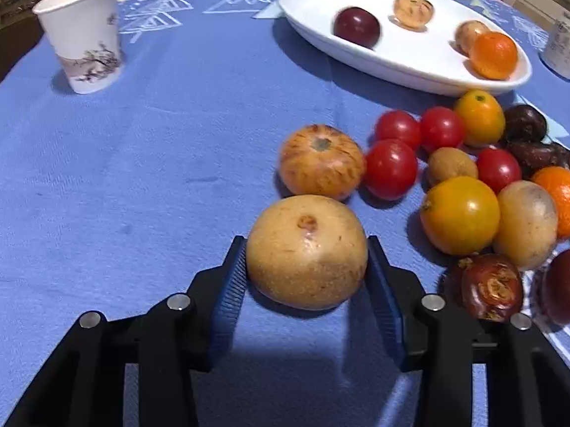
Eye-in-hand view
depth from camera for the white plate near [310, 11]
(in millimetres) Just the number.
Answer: 277
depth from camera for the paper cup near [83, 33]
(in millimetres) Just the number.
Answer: 160
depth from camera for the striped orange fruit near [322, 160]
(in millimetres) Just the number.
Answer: 132
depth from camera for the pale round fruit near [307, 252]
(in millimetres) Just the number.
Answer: 94
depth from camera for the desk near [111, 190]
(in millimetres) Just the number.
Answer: 141
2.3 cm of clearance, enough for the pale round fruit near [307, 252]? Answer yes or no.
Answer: No.
